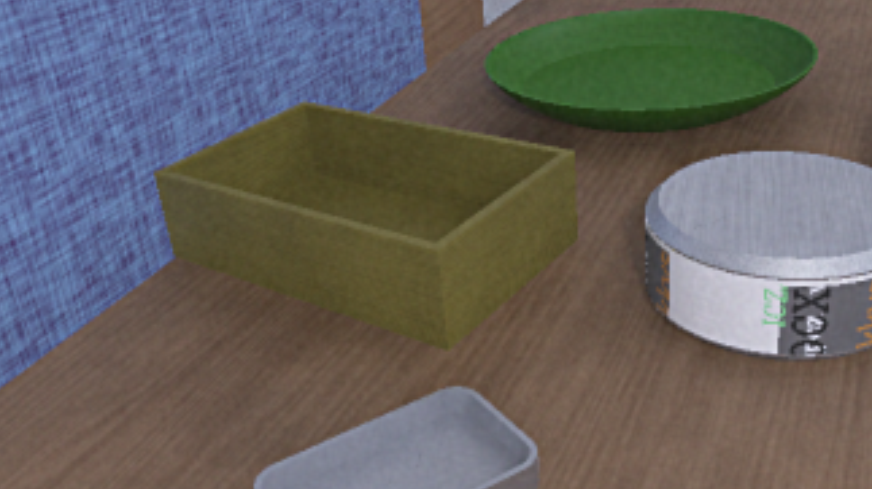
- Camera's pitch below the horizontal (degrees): 28
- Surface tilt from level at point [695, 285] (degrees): 90
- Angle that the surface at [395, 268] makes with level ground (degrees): 90
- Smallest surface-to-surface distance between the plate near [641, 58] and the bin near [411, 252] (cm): 8
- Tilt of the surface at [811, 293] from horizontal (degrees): 89
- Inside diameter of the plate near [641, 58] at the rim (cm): 16
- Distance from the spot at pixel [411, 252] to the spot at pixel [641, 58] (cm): 29
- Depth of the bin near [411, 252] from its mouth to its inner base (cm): 3
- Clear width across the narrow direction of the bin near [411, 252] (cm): 8
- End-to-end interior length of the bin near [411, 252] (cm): 13
